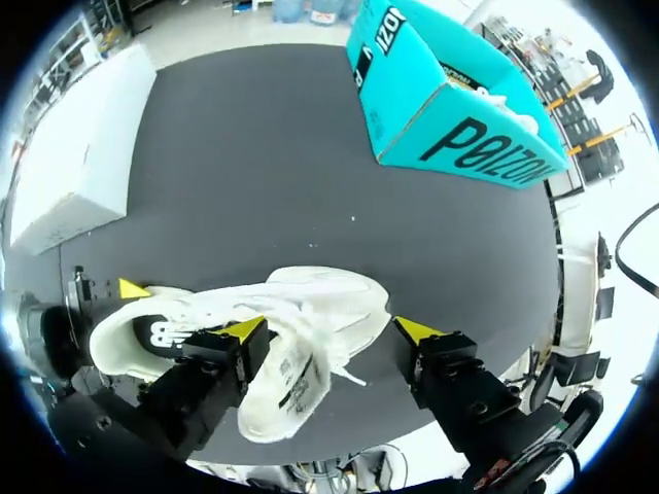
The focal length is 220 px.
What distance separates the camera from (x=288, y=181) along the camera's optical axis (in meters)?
0.244

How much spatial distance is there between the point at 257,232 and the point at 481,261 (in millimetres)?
335

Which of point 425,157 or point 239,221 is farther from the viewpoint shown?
point 425,157

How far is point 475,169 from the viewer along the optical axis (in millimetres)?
278

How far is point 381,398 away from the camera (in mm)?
235

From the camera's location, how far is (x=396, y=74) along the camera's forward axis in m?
0.176

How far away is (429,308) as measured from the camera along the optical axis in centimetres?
26.4

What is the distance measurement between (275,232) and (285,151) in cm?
10.1

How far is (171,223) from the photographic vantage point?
0.207m

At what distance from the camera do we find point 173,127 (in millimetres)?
216

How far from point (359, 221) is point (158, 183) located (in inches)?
10.42

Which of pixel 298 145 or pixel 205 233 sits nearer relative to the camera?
pixel 205 233

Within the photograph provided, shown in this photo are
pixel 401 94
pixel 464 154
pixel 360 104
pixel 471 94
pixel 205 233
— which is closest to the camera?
pixel 471 94

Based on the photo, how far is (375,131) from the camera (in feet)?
0.835

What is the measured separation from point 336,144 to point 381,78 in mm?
109

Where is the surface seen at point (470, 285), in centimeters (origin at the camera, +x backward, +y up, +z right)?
(-28.5, -6.6, 21.4)

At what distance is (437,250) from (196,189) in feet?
1.049

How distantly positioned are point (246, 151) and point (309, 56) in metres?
0.231

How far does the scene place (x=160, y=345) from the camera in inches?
5.95

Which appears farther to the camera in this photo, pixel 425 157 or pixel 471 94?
pixel 425 157

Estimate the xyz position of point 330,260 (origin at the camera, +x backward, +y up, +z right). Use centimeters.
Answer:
(-24.3, -2.0, -0.2)

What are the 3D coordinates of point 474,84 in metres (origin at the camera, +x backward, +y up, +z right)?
(-0.352, 0.401, 0.361)

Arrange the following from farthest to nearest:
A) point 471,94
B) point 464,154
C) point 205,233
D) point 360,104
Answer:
1. point 360,104
2. point 464,154
3. point 205,233
4. point 471,94
